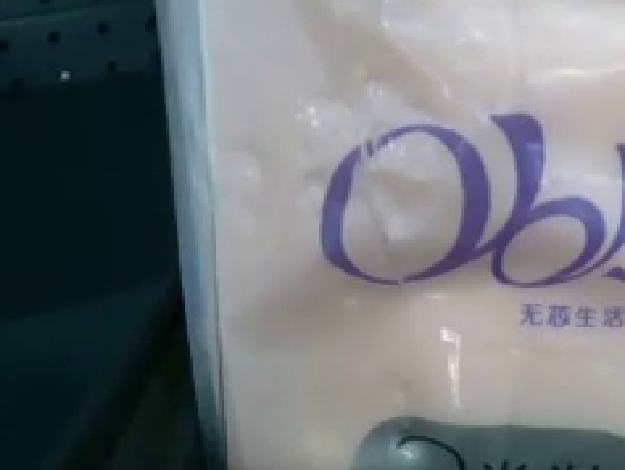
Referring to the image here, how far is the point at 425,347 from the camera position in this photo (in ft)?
0.279

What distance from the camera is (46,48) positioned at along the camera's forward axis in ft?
1.619

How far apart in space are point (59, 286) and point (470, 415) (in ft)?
1.174

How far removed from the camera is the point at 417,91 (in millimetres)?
79

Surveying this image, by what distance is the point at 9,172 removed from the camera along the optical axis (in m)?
0.468

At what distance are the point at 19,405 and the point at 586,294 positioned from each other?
335 mm

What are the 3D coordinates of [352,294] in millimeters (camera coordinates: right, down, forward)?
(4, 6, 86)

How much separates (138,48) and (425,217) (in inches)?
17.73

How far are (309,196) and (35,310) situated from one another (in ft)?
1.147

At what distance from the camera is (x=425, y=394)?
0.086 meters

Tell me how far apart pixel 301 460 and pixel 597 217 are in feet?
0.128

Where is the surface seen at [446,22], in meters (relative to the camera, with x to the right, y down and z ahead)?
(0.012, -0.019, 0.078)

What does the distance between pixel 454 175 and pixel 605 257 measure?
0.016 metres

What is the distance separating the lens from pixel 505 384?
0.084 meters

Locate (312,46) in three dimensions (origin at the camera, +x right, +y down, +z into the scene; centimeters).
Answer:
(0.0, -1.7, 8.0)

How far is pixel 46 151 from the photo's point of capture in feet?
1.568

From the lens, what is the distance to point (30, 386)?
383 mm

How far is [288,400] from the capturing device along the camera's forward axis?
0.090m
